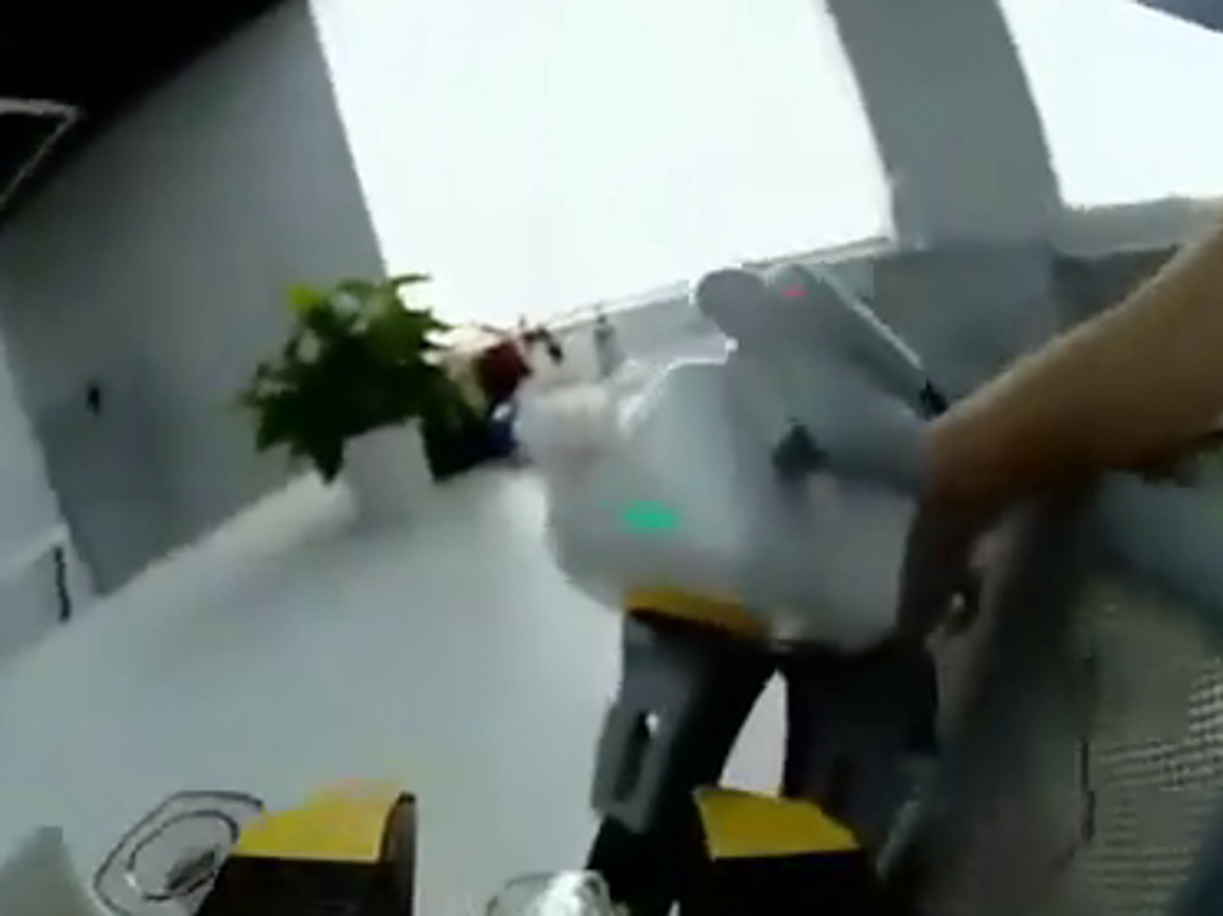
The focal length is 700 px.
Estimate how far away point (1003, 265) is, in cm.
122.9
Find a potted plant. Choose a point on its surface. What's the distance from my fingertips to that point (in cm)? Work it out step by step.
Where the fingertips would meet: pixel (506, 764), depth ≈ 12.4 cm
Potted plant: pixel (354, 390), depth ≈ 94.2 cm
Forward = object depth − fingertip depth = 94.2 − 12.4 = 81.8 cm
Right of the fingertips ≈ -22.6 cm
Down from the fingertips ≈ -19.6 cm
Straight-line distance = √(forward² + right² + down²) = √(81.8² + (-22.6)² + (-19.6)²) = 87.1 cm
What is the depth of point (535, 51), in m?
1.981
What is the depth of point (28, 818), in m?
0.426
